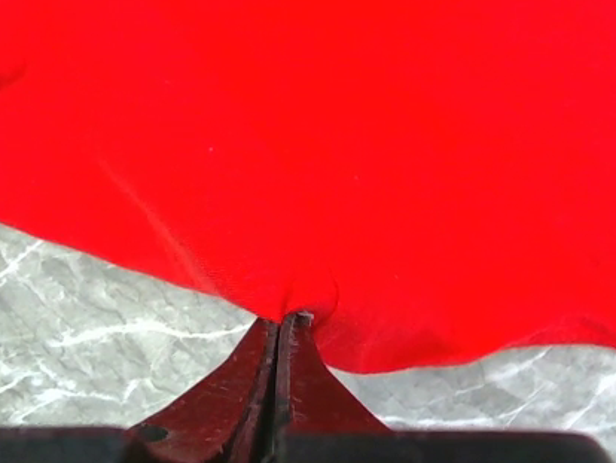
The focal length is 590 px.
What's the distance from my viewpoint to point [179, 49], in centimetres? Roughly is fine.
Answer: About 21cm.
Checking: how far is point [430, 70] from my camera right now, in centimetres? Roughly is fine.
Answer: About 21cm.
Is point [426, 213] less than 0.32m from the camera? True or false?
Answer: True.
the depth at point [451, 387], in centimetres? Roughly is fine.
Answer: About 24cm.
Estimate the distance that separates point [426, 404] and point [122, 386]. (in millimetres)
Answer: About 127mm.
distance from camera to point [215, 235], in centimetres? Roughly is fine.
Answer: About 22cm.
